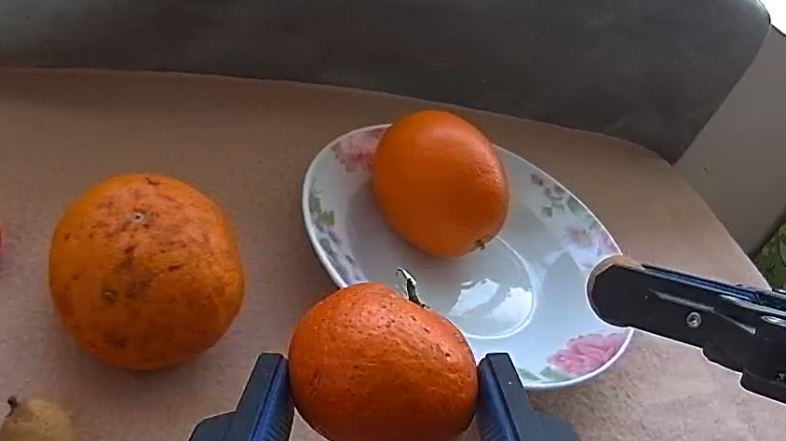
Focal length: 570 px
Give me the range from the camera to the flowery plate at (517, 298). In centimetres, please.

29.3 centimetres.

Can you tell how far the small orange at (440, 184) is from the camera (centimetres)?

26.1 centimetres.

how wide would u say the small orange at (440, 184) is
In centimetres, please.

6.3 centimetres.

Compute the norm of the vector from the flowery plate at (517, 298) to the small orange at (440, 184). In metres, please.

0.079 metres.

